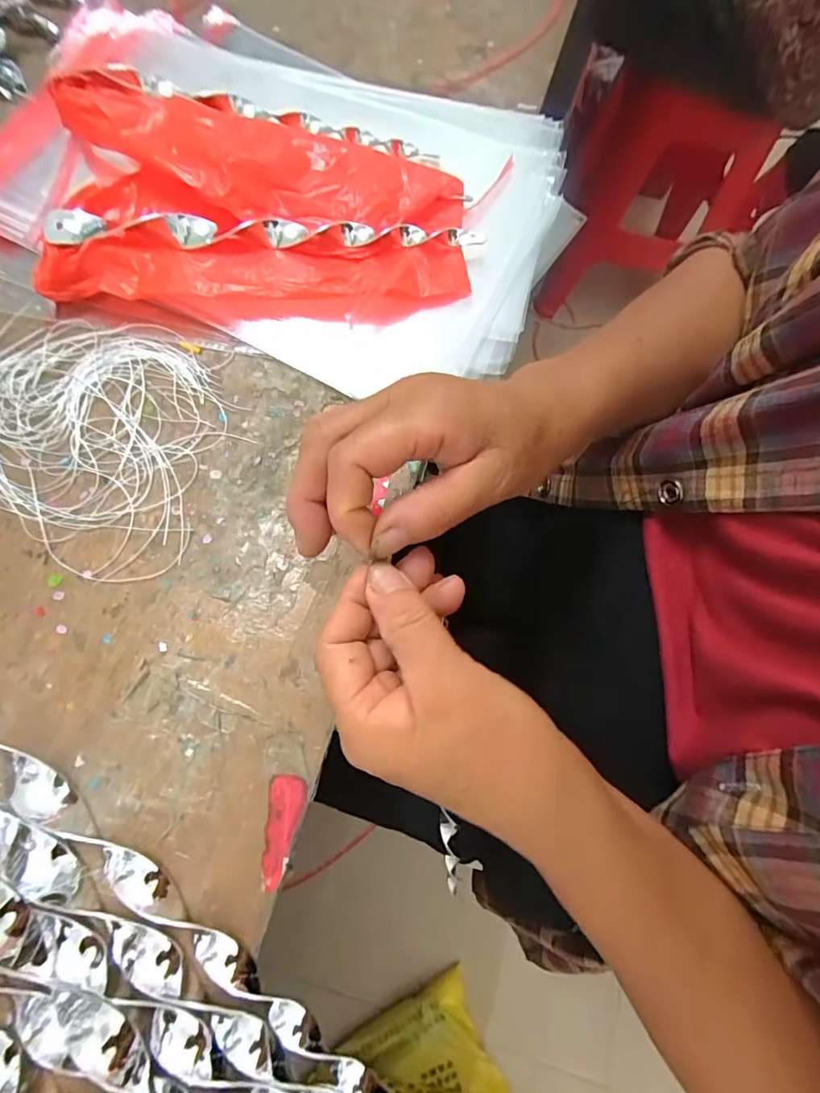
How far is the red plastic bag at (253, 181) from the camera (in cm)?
33.3
